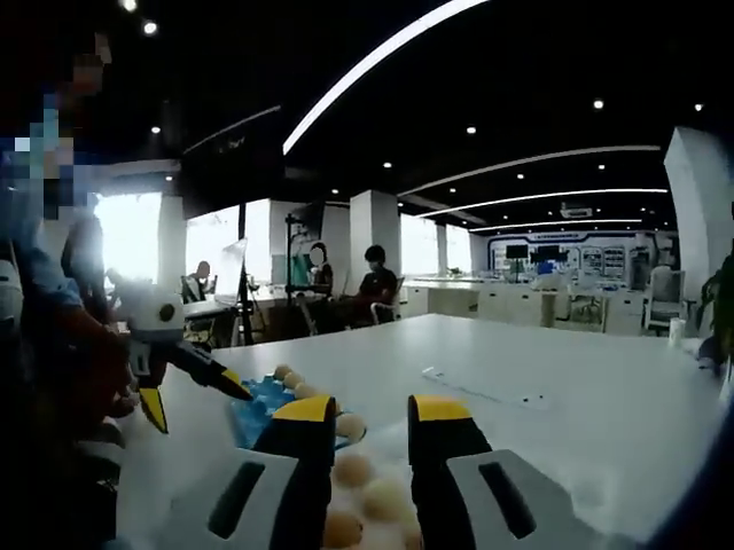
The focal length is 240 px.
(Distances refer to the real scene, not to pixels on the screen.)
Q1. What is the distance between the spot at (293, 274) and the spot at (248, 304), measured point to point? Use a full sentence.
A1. From the spot at (293, 274) to the spot at (248, 304) it is 1087 millimetres.

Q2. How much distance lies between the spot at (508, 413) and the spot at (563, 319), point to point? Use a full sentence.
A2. The spot at (563, 319) lies at a distance from the spot at (508, 413) of about 4665 millimetres.

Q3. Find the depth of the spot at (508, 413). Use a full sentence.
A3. Relative to the camera, the spot at (508, 413) sits at a depth of 301 millimetres.

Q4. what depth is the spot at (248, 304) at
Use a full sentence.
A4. The camera depth at the spot at (248, 304) is 915 millimetres.

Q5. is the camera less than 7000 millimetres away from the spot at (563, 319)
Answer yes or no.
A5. Yes.

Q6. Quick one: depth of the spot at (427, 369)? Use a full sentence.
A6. As far as I can tell, the spot at (427, 369) is 522 millimetres from the camera.

